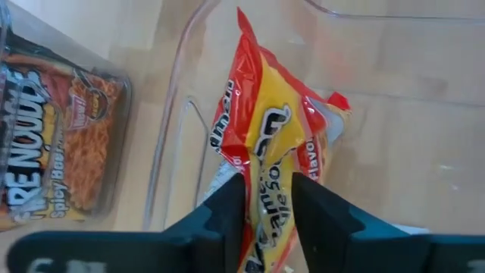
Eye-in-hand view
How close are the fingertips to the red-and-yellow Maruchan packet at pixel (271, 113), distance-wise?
1.2in

